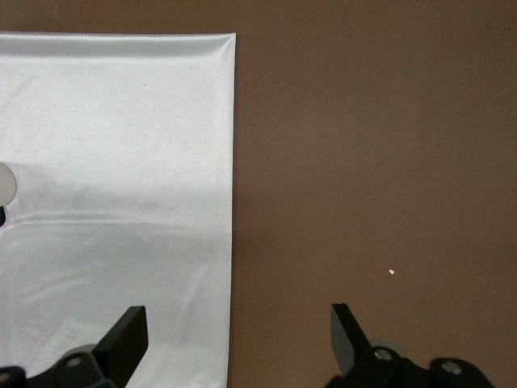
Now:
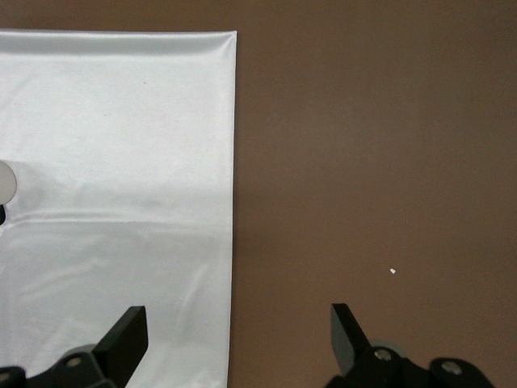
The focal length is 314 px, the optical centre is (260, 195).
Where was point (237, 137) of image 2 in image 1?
[236, 139]
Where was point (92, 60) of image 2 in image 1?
[92, 62]
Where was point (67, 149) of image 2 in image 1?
[67, 150]
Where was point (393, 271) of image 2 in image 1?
[391, 272]
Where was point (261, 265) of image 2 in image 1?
[260, 266]
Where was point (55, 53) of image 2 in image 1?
[55, 56]
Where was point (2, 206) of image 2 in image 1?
[2, 208]
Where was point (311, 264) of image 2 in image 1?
[310, 265]
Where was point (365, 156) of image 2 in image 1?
[364, 157]
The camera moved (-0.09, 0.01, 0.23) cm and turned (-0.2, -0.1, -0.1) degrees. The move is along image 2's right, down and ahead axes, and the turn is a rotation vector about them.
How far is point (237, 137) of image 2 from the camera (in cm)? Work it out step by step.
Match in image 1: (236, 139)
Lens distortion: small
Without the rotation = (236, 139) rotated by (0.2, 0.1, 0.1) degrees = (237, 138)
Parallax in y = 138 - 137 = 1 px, too small to triangulate
Estimated depth ≈ 54.6 cm
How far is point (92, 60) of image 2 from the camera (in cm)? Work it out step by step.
Match in image 1: (92, 62)
Lens distortion: small
Without the rotation = (92, 62) rotated by (0.2, 0.1, 0.1) degrees = (93, 61)
Parallax in x = 93 - 92 = 1 px, too small to triangulate
Estimated depth ≈ 53.5 cm
